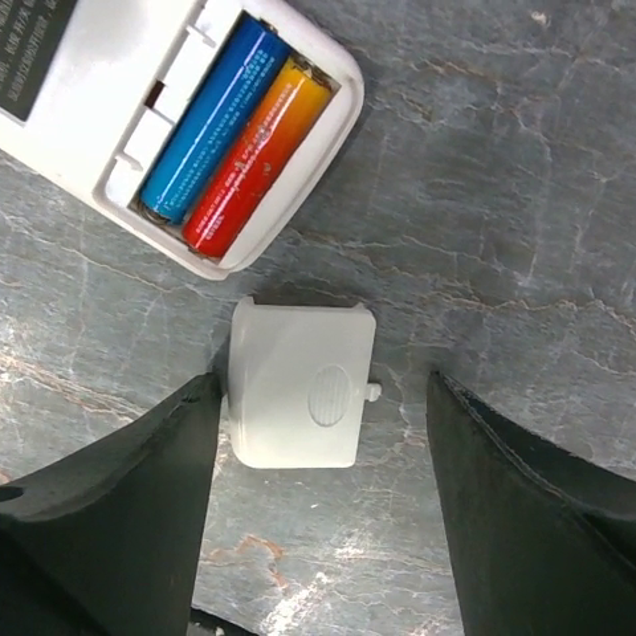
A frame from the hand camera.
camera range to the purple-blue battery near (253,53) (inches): 4.1
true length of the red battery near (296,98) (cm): 4.3
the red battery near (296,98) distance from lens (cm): 10.8
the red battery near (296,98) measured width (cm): 1.0
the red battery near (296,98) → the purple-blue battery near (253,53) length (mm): 11
